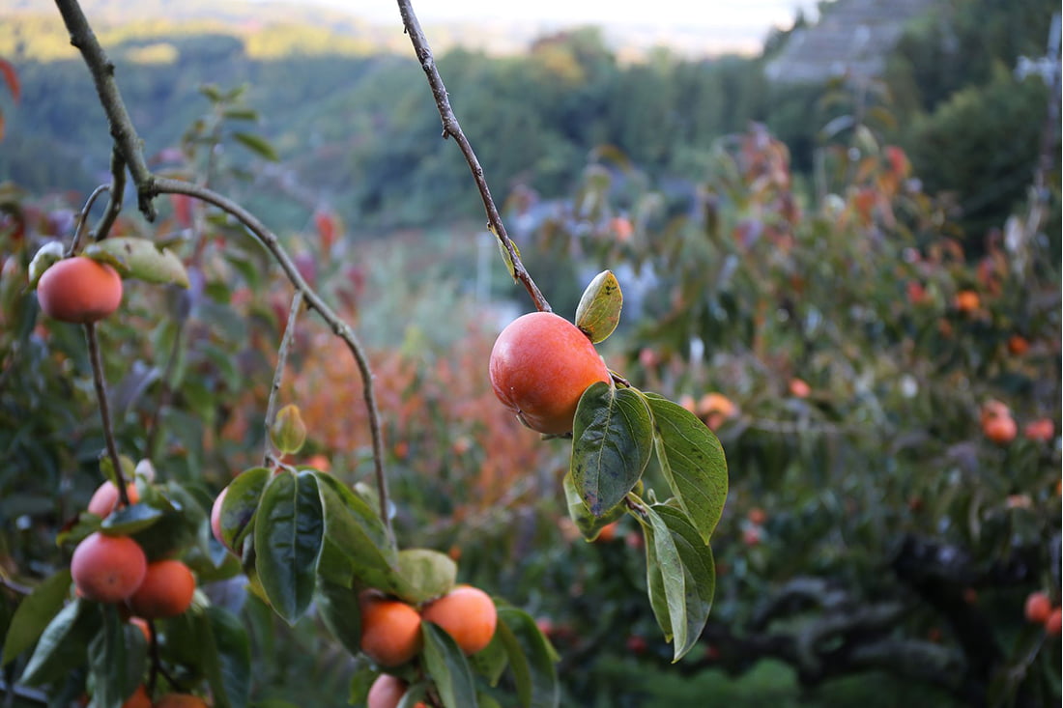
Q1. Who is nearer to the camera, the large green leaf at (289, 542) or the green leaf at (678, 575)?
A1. green leaf

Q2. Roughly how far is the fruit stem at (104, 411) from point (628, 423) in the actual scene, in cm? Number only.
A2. 40.8

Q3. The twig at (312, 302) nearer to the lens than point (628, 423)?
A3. Nope

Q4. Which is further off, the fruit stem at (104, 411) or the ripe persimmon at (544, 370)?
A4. fruit stem

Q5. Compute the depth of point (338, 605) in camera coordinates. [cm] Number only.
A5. 89.7

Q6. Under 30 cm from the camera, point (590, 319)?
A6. Nope

